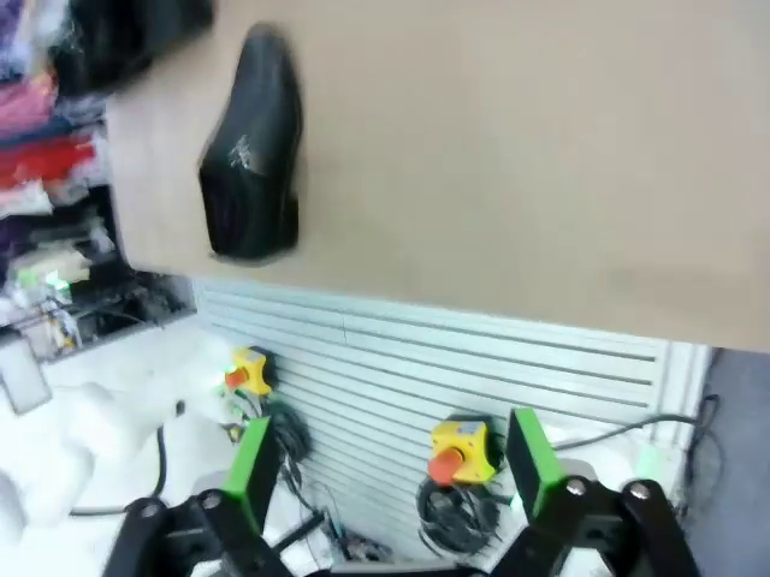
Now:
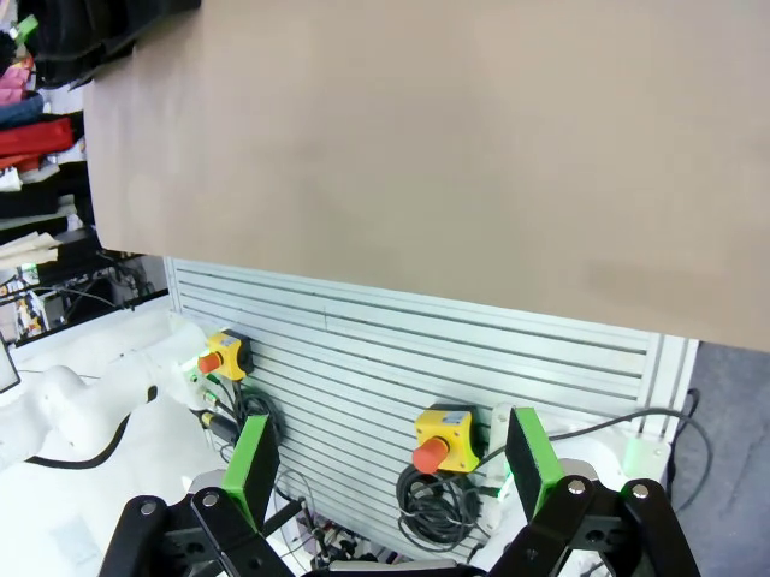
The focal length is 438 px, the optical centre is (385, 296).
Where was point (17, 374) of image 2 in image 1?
[50, 389]
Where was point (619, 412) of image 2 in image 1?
[630, 420]
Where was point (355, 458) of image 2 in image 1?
[378, 470]
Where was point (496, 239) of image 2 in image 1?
[495, 252]
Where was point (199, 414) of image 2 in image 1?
[227, 428]
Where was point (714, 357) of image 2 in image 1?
[735, 363]
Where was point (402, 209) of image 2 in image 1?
[406, 226]
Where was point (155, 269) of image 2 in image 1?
[186, 290]
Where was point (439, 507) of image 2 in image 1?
[458, 517]
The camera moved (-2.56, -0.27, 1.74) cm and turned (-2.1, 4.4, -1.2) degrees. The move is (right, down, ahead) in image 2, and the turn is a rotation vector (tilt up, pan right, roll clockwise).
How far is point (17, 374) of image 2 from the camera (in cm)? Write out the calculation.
Same point in image 1: (50, 389)
Lens distortion: too large to triangulate
Depth by eye: about 80.3 cm
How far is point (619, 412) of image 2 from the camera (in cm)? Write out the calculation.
Same point in image 1: (630, 420)
Lens distortion: too large to triangulate
Depth by eye: about 46.4 cm
